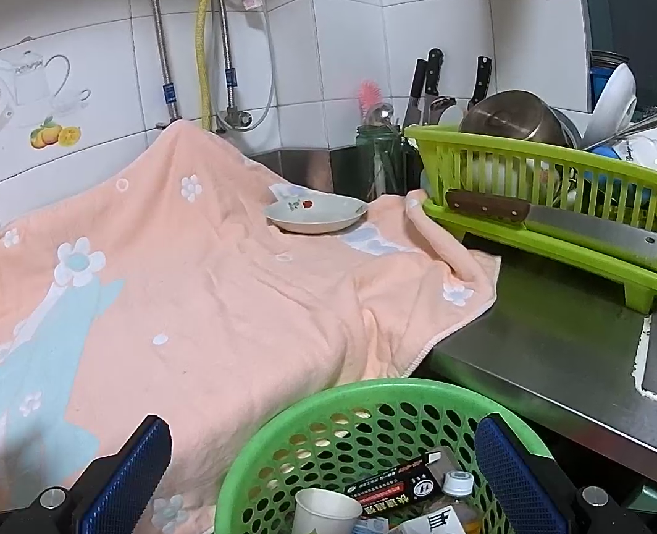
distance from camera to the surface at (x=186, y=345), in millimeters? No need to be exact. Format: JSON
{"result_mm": 371}
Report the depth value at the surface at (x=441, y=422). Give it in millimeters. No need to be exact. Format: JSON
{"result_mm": 340}
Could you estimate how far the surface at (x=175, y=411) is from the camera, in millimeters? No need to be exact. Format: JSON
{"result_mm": 284}
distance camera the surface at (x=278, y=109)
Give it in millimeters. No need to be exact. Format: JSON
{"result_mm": 839}
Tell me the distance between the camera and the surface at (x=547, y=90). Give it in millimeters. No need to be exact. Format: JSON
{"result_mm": 604}
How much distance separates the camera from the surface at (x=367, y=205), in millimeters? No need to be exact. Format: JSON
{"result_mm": 687}
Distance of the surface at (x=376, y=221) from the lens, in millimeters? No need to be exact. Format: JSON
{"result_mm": 653}
